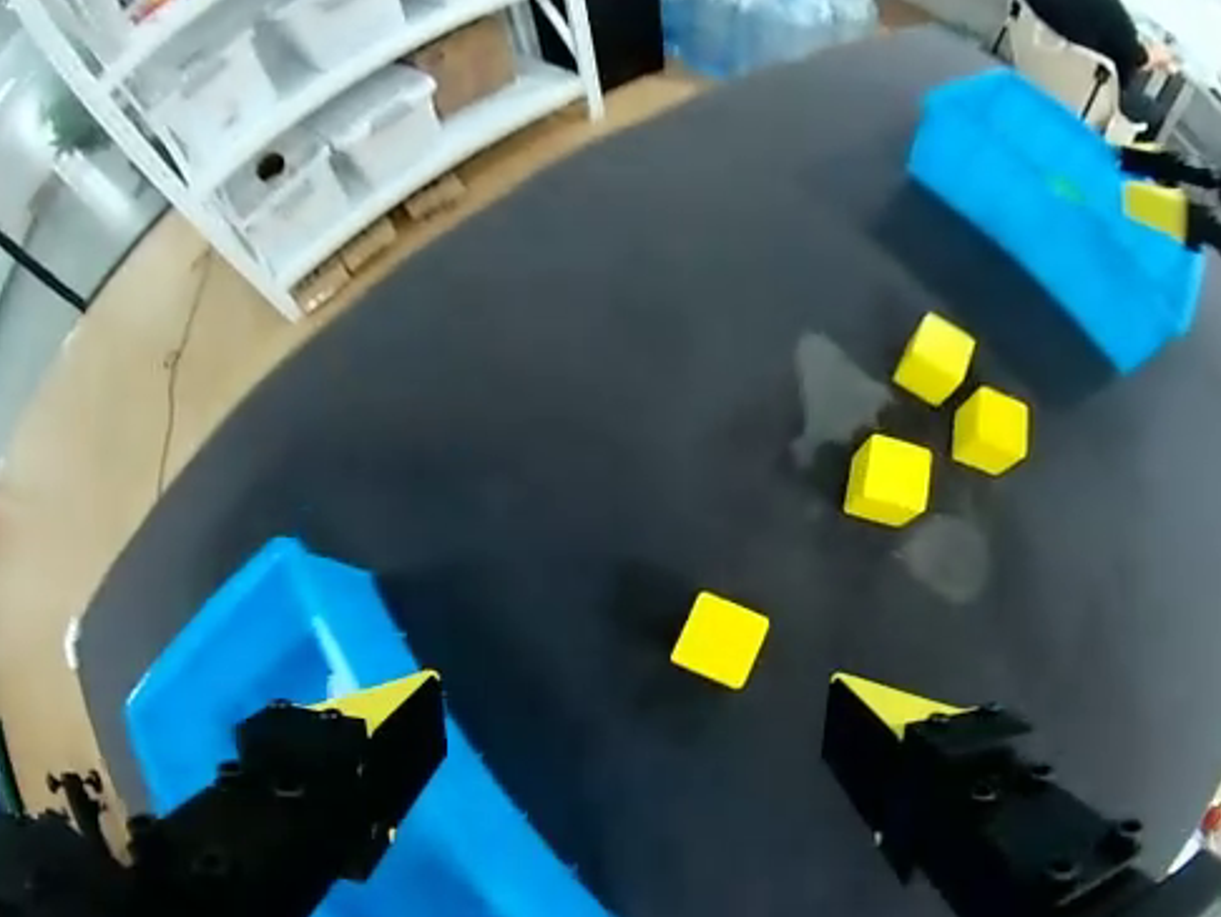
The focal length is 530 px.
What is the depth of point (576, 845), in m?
0.198
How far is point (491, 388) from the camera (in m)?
0.269
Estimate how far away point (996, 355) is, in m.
0.254
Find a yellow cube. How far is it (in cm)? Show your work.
Location: (722, 639)
Edge pixels: (705, 677), (736, 603)
Span in pixels = √((736 − 705)² + (677 − 603)²) = 80 px
Physical span ≈ 3.1 cm
Distance from the camera = focal length × physical span ÷ span in pixels = 530 × 3.1 ÷ 80 = 20.5 cm
